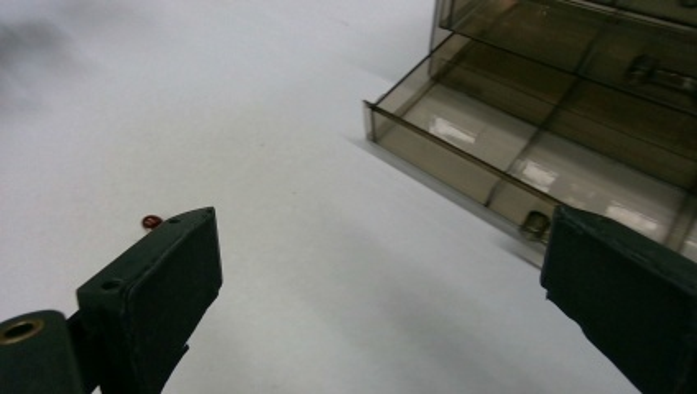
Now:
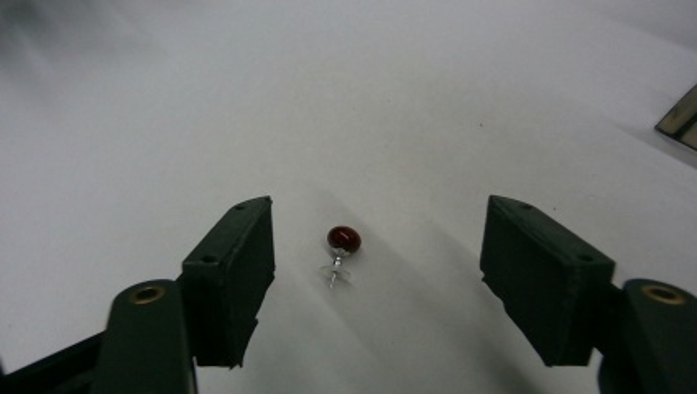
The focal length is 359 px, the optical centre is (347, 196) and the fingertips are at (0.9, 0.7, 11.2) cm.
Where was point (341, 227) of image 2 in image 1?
[150, 215]
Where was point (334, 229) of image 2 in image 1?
[146, 217]
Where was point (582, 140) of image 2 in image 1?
[321, 148]
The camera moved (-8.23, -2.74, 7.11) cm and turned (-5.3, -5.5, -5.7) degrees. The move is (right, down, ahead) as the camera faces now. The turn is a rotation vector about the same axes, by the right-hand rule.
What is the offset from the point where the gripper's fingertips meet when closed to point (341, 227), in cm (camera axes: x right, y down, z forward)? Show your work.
Match in image 1: (150, 215)
Lens distortion: small
Corrected for the turn = (150, 215) rotated by (5.3, 5.5, 5.7) degrees = (193, 165)
Shift in x = 193 − 341 = -148 px
Pixels from centre = 193 − 347 = -154 px
Depth = (focal length × move right − pixels from centre × move ahead) / shift = (359 × (-8.23) − (-154) × 7.11) / (-148) = (-2954.57 − (-1094.94)) / (-148) = -1859.63 / (-148) = 12.6 cm
Right of the camera = (x − centre x) × depth / focal length = (341 − 347) × 12.6 / 359 = -0.2 cm
Down from the camera = (y − centre y) × depth / focal length = (227 − 196) × 12.6 / 359 = 1.1 cm
Offset = (right, down, depth) − fingertips = (-0.2, 1.1, 12.6) − (0.9, 0.7, 11.2) = (-1.1, 0.4, 1.4) cm
Between the fingers? maybe
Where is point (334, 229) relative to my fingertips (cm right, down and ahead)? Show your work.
Match in image 1: (146, 217)
Lens distortion: small
Corrected for the turn = (146, 217) rotated by (5.3, 5.5, 5.7) degrees = (189, 166)
Shift in x = 189 − 334 = -145 px
Pixels from centre = 189 − 347 = -158 px
Depth = (focal length × move right − pixels from centre × move ahead) / shift = (359 × (-8.23) − (-158) × 7.11) / (-145) = (-2954.57 − (-1123.38)) / (-145) = -1831.19 / (-145) = 12.6 cm
Right of the camera = (x − centre x) × depth / focal length = (334 − 347) × 12.6 / 359 = -0.5 cm
Down from the camera = (y − centre y) × depth / focal length = (229 − 196) × 12.6 / 359 = 1.2 cm
Offset = (right, down, depth) − fingertips = (-0.5, 1.2, 12.6) − (0.9, 0.7, 11.2) = (-1.4, 0.5, 1.4) cm
Between the fingers? maybe
